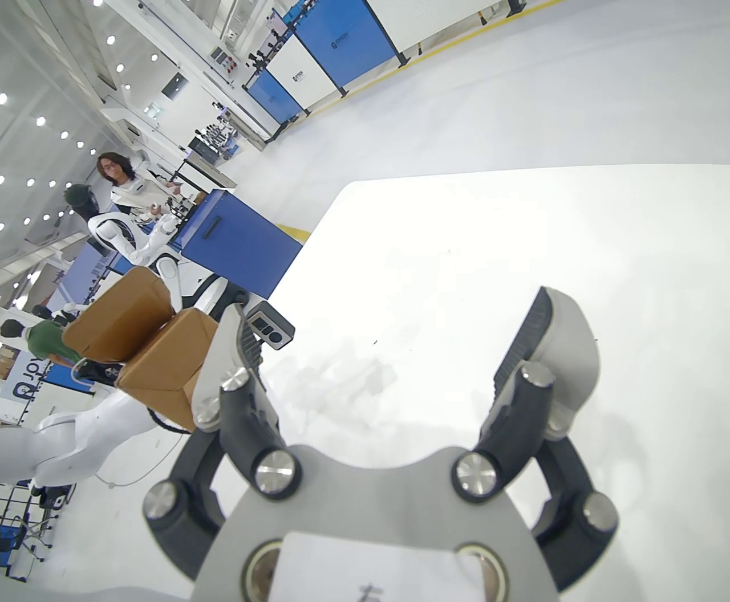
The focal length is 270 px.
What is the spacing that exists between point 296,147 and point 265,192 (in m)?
1.053

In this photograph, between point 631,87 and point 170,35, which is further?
point 170,35

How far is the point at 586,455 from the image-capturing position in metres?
0.252

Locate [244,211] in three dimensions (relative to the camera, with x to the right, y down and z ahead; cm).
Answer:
(-75.9, -44.4, 155.5)

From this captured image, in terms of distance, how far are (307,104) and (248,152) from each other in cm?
190.8

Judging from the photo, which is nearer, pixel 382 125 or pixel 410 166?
pixel 410 166

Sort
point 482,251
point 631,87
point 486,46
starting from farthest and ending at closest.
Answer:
point 486,46, point 631,87, point 482,251

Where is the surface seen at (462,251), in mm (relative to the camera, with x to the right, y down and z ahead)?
(148, -62, 467)

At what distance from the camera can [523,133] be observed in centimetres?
147.9

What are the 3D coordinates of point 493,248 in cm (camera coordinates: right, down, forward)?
(18.5, -6.2, 43.2)

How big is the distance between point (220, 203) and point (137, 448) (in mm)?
3028

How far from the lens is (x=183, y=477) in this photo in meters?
0.067

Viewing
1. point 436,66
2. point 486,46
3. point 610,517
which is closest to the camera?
point 610,517

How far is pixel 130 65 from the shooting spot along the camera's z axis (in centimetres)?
479.4

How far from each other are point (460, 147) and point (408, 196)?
1411 mm

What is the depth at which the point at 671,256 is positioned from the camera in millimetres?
287

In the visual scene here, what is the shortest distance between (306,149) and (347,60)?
1.446m

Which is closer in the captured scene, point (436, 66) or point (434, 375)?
point (434, 375)

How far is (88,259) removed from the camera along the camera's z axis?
3.570 m

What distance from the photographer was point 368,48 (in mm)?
3688

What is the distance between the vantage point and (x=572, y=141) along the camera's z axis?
4.095ft

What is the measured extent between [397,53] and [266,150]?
3.822 meters

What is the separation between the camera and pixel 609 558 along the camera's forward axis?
20.6 cm
